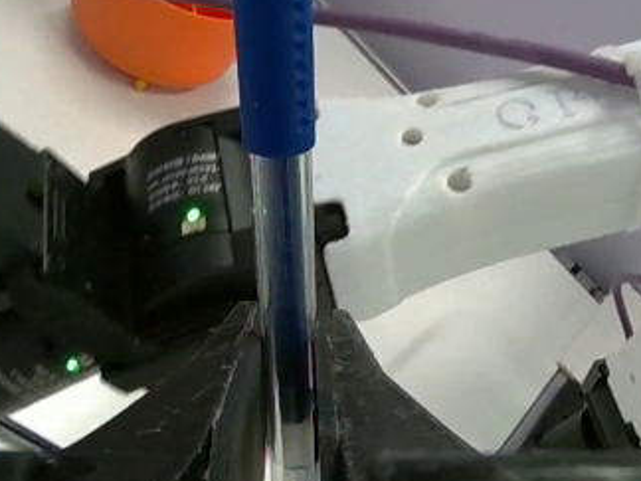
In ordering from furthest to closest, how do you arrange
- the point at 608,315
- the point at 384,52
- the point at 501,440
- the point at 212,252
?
the point at 384,52 > the point at 608,315 > the point at 501,440 > the point at 212,252

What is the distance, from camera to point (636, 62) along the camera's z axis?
243mm

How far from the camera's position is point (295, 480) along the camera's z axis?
0.448 ft

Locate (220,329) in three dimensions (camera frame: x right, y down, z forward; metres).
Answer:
(-0.016, 0.015, 0.127)

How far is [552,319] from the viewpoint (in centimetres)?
73.1

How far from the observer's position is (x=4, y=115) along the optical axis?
54.5 centimetres

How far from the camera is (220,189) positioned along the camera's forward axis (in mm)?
244

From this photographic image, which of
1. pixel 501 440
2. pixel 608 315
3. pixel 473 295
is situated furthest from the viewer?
pixel 608 315

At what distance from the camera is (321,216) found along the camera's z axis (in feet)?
0.768

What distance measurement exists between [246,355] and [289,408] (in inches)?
0.79

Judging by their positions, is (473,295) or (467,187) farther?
(473,295)

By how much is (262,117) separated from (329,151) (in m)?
0.144

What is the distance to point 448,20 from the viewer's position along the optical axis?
848 millimetres

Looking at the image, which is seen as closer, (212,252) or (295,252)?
(295,252)

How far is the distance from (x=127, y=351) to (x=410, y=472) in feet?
0.705

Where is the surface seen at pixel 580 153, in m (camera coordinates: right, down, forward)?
(0.080, -0.027, 0.238)

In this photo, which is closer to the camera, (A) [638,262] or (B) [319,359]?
(B) [319,359]

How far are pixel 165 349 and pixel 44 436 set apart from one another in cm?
23.3

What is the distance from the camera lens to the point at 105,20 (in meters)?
0.590

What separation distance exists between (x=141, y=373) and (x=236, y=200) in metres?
0.061

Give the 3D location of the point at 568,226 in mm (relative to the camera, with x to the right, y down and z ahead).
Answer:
(82, -5, 255)

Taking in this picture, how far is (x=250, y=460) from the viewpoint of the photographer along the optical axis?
0.111m

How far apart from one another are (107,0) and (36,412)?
0.314m
